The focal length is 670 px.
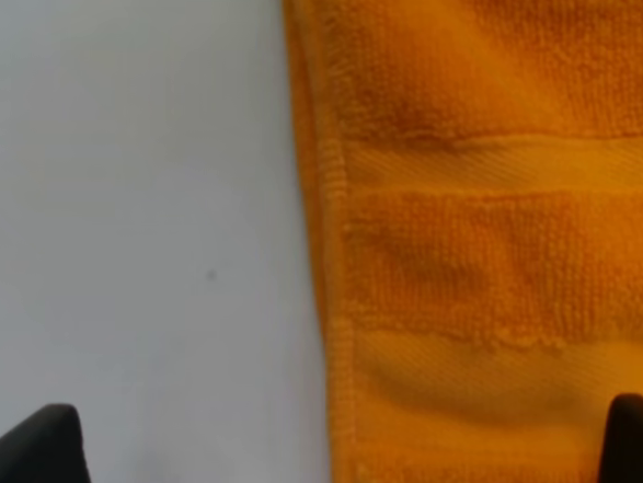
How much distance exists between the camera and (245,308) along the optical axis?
163mm

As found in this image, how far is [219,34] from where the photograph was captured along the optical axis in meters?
0.147

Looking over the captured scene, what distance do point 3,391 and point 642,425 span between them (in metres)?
0.155

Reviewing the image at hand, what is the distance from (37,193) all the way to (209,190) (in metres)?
0.043

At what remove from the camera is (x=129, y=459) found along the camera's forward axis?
0.180m

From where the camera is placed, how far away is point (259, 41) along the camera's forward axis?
5.74 inches

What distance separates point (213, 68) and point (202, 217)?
0.112 ft

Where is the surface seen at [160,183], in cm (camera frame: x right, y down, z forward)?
(-3.8, -1.4, 15.8)

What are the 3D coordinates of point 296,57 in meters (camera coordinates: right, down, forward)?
(-0.005, -0.040, 0.144)

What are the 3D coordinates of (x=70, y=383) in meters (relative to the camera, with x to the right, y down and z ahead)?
(-0.066, 0.037, 0.176)

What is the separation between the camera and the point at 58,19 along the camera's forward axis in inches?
5.95

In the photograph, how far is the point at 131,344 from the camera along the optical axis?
0.171 metres

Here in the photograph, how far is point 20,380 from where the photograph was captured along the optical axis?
0.586ft

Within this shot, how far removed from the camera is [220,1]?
14.5 centimetres

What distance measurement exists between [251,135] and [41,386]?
0.089 metres

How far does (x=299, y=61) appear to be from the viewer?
0.474 feet

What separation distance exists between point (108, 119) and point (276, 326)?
62 millimetres

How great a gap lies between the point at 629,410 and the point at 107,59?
0.416 ft
